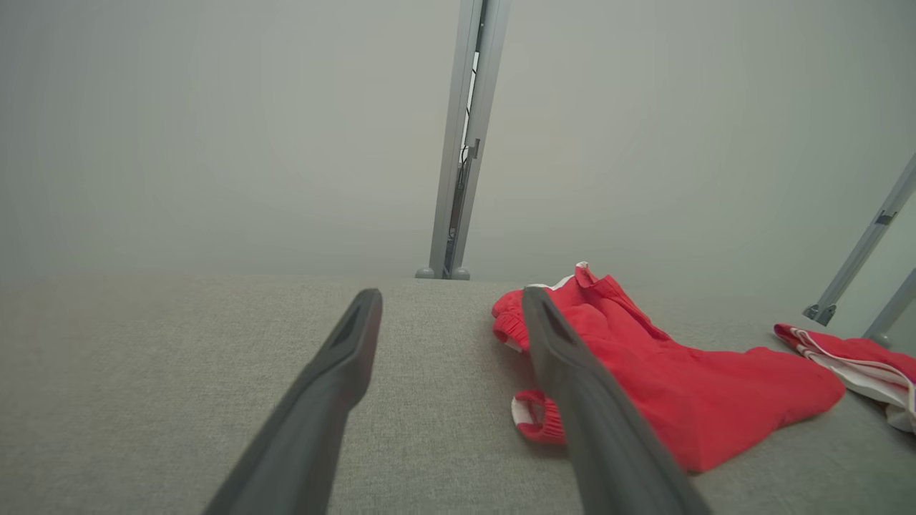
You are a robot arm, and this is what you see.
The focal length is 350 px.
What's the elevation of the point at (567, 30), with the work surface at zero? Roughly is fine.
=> around 327mm
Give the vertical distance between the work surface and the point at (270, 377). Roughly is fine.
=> around 0mm
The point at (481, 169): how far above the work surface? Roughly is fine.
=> around 93mm
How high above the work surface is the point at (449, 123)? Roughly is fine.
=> around 166mm
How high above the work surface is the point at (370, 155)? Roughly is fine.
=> around 100mm
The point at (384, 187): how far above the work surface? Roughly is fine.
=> around 47mm
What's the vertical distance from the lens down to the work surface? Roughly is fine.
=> around 187mm
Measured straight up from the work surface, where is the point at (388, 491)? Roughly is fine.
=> around 0mm
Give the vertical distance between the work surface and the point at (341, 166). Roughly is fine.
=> around 77mm
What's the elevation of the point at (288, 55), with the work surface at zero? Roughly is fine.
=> around 235mm
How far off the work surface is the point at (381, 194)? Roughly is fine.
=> around 33mm
